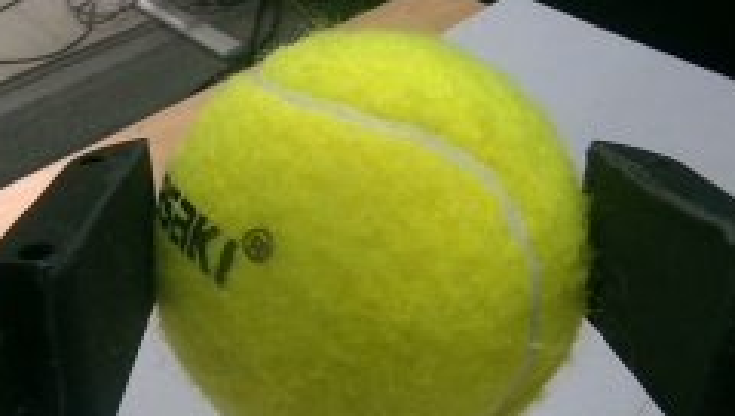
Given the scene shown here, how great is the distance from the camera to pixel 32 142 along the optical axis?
1.542 m

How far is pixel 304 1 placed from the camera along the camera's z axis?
6.648 feet

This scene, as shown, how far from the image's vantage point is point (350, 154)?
2.70 inches

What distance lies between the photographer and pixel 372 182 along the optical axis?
0.068m

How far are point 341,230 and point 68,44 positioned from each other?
2.072 m

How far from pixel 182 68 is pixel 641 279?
1.867m

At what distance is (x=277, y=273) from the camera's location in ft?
0.229

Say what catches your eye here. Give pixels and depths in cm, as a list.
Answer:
- ball (372, 246): 6.8 cm

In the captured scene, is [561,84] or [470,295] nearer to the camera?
[470,295]

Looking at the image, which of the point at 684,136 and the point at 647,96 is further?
the point at 647,96

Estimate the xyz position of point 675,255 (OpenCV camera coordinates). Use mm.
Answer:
(32, 5, 71)

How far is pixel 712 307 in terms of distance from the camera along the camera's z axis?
65mm

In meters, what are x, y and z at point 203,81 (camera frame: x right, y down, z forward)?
(-0.442, -0.340, 1.779)

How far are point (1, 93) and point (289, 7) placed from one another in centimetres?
88.4

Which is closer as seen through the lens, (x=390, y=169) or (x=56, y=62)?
(x=390, y=169)

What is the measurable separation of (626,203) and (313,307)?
0.126 ft

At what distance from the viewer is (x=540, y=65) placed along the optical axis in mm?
572

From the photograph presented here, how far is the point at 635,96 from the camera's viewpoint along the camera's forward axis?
54.4 centimetres
